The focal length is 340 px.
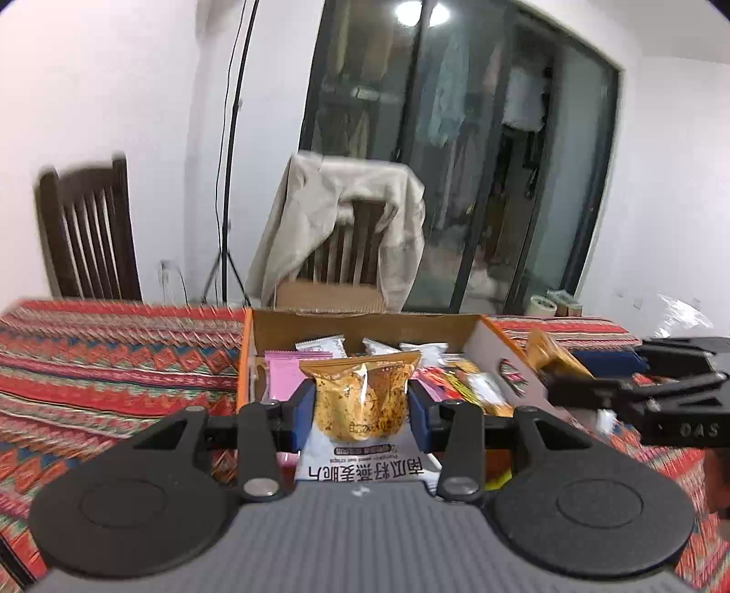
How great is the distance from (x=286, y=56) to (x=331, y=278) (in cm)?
117.9

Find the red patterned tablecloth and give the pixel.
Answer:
(114, 365)

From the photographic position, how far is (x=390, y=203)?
3.724ft

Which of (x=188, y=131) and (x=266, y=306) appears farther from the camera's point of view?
(x=188, y=131)

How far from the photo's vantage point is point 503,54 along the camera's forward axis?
1.614 m

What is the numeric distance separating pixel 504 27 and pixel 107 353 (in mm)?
2568

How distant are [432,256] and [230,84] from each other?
5.399 ft

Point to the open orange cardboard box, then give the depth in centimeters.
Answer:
(491,335), 44.9 centimeters

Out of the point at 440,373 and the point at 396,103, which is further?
the point at 396,103

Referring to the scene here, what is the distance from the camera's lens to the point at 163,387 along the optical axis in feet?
1.084

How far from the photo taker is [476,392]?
0.380 m

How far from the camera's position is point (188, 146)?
4.674 ft

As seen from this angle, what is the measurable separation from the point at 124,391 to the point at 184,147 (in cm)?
152.7

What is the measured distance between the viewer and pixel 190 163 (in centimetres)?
146.6

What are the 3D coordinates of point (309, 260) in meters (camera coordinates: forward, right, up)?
(1.191, -0.187, 0.156)

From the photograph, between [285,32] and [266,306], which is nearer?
[266,306]

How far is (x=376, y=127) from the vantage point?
178.6 cm

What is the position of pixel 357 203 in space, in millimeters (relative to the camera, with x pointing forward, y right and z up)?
(1138, -16, 346)

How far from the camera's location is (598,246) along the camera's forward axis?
7.570ft
